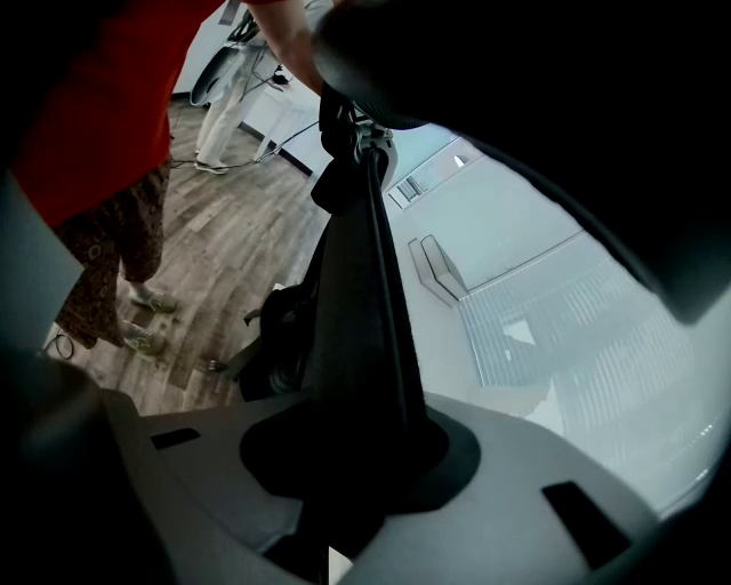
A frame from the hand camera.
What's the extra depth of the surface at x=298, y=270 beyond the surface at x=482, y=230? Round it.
Around 0.55 meters.
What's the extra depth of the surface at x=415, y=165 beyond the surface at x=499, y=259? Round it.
Around 1.43 meters.
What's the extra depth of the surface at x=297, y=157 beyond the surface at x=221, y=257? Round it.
Around 0.88 meters.
